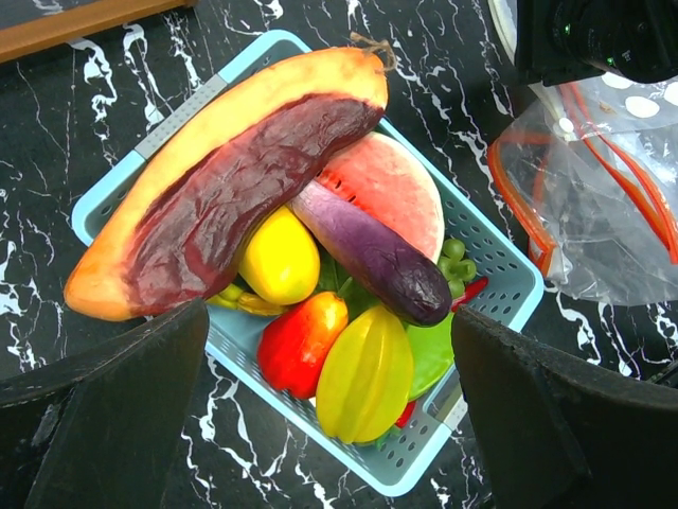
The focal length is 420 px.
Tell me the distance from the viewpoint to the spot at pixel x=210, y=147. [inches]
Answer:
approximately 10.5 inches
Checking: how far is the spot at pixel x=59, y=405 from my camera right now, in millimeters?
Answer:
approximately 71 millimeters
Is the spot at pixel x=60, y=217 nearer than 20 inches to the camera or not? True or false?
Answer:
true
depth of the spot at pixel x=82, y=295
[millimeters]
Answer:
approximately 230 millimeters
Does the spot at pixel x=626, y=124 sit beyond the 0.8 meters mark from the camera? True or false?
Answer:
false
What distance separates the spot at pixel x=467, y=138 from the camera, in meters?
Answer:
approximately 0.429 meters
